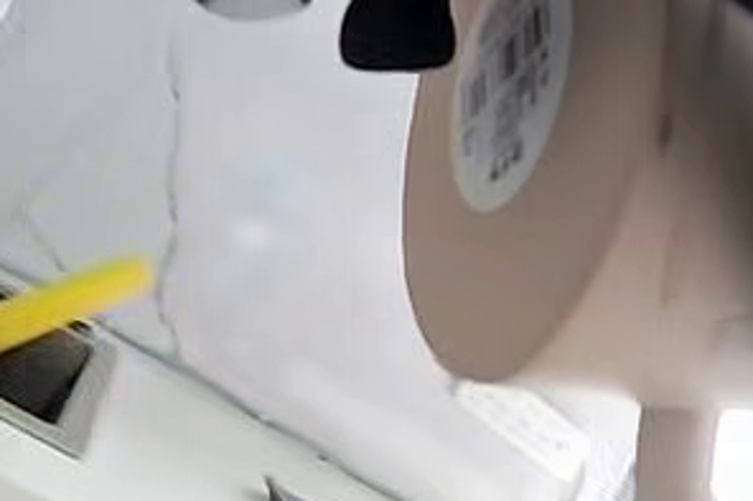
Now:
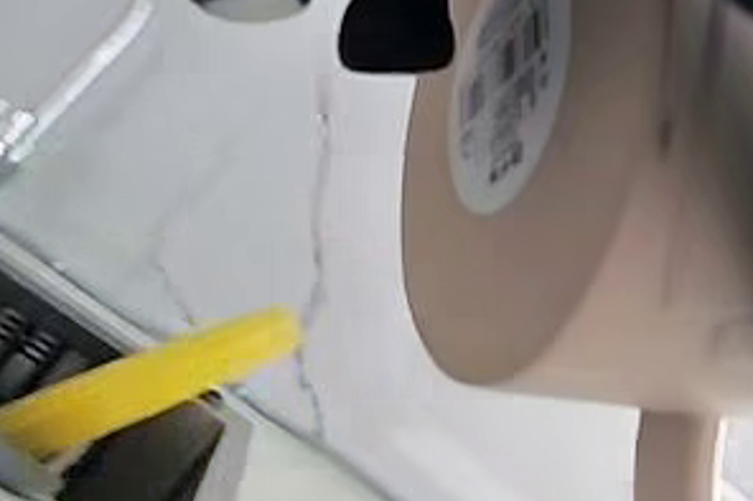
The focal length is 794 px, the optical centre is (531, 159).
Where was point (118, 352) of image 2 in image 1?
[0, 294]
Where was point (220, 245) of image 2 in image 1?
[84, 203]
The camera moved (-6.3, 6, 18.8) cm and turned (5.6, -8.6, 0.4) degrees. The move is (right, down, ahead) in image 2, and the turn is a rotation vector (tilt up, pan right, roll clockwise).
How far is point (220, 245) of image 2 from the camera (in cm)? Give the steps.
Same point in image 1: (84, 203)
Lens distortion: small
With the camera's turn undone = (84, 203) rotated by (-5.6, 8.6, -0.4) degrees = (227, 278)
Disparity in y = 278 − 245 = 33 px
Pixels from centre = 278 − 159 = 119 px
Depth = (focal length × move down − pixels from centre × move ahead) / disparity = (794 × 6 − 119 × 18.8) / 33 = (4764 − 2237.2) / 33 = 2526.8 / 33 = 76.6 cm
